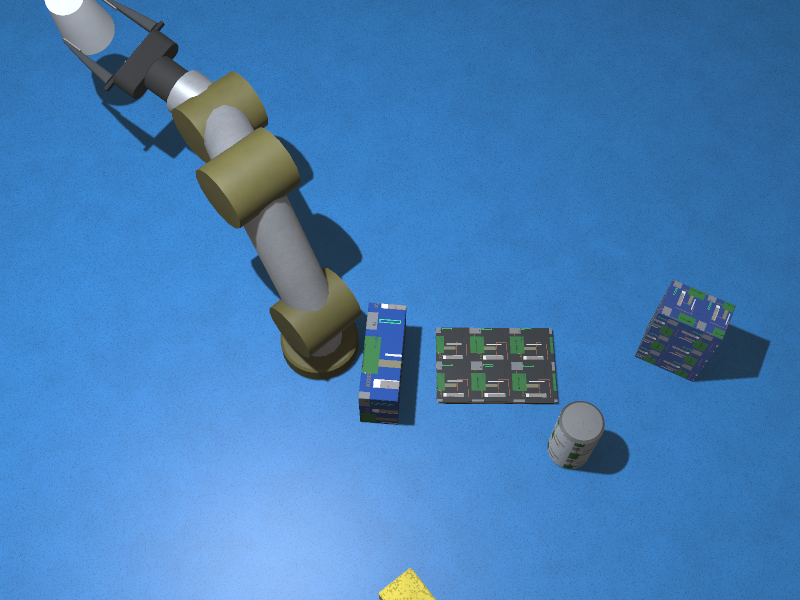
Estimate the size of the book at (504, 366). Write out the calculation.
Physical size ≈ 19.0 cm
Edge pixels: (436, 366), (554, 366)
Size in pixels = 554 - 436 = 118 px
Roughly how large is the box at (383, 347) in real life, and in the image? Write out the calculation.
Physical size ≈ 18.2 cm
Edge pixels: (377, 422), (387, 304)
Size in pixels = √((387 - 377)² + (422 - 304)²) = 118 px
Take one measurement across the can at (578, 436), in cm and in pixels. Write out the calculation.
Physical size ≈ 6.1 cm
Edge pixels: (555, 425), (595, 444)
Size in pixels = √((595 - 555)² + (444 - 425)²) = 44 px
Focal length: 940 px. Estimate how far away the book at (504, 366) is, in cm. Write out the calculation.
Distance from the camera = focal length · physical size / size in pixels = 940 · 19.0 / 118 = 151.4 cm
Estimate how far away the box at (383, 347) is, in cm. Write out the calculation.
Distance from the camera = focal length · physical size / size in pixels = 940 · 18.2 / 118 = 145.0 cm
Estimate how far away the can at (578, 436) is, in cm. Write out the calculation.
Distance from the camera = focal length · physical size / size in pixels = 940 · 6.1 / 44 = 130.3 cm
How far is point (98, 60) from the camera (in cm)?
182.3
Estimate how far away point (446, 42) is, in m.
1.852
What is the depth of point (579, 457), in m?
1.395
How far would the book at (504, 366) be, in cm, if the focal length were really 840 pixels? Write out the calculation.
Distance from the camera = focal length · physical size / size in pixels = 840 · 19.0 / 118 = 135.3 cm
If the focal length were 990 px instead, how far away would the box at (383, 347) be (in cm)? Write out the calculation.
Distance from the camera = focal length · physical size / size in pixels = 990 · 18.2 / 118 = 152.7 cm
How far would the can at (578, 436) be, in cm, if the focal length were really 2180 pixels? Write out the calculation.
Distance from the camera = focal length · physical size / size in pixels = 2180 · 6.1 / 44 = 302.2 cm
